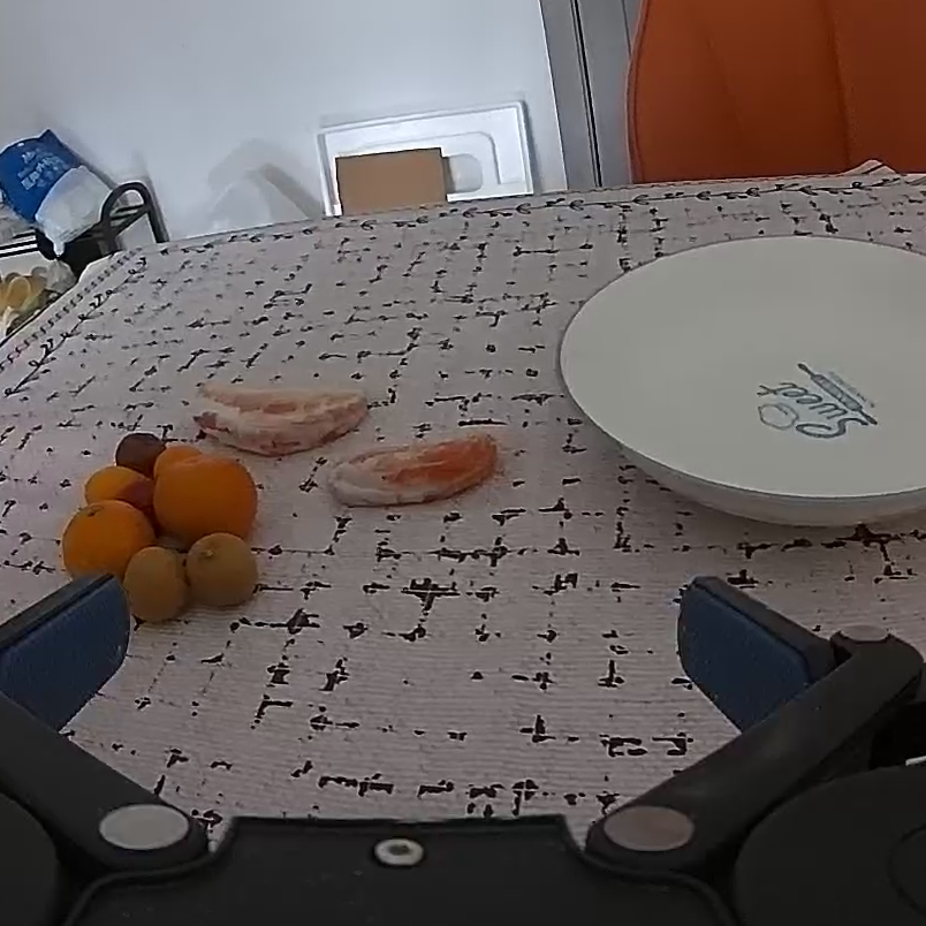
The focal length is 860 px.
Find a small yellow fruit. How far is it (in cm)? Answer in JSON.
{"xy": [224, 572], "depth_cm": 29.3}
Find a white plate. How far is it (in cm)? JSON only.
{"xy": [787, 380], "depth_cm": 34.3}
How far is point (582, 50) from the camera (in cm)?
163.4
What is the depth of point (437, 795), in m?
0.216
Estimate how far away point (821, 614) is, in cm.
23.9
